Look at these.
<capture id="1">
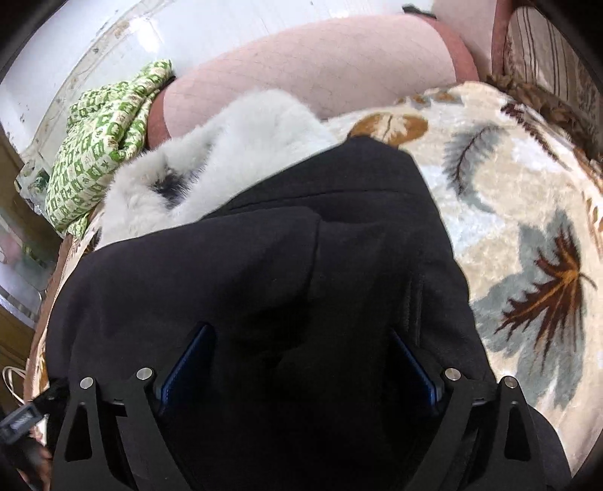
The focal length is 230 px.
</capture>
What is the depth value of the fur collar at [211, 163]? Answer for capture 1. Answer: 192 mm
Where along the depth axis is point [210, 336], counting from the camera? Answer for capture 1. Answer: 104 mm
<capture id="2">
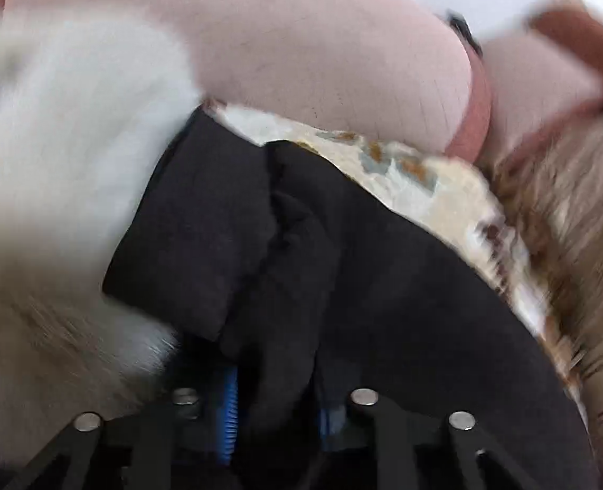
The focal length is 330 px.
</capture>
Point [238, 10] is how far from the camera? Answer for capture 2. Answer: 283 mm
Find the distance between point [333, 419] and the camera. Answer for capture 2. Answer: 76 mm
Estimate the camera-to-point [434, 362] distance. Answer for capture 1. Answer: 74 mm
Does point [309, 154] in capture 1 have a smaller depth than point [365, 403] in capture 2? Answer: No
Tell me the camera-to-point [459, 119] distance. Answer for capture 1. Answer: 231 mm
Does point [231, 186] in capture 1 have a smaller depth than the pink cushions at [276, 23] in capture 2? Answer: Yes
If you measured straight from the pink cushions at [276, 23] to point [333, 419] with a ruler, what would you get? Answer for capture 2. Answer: 369 mm
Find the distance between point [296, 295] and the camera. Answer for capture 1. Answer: 116 mm
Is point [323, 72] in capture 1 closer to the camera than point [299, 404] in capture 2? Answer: No
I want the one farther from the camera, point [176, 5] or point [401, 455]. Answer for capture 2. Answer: Point [176, 5]
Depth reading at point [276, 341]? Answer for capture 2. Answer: 103 mm
